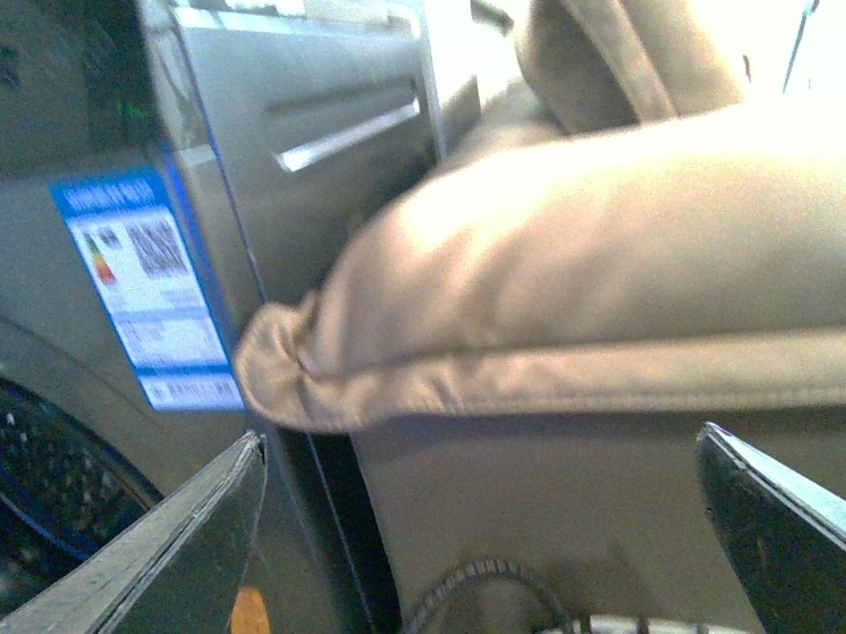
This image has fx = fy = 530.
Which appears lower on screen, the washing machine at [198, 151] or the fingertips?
the fingertips

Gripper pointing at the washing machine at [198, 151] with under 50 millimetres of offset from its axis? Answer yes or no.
no

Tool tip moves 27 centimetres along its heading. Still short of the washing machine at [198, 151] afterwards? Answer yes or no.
no

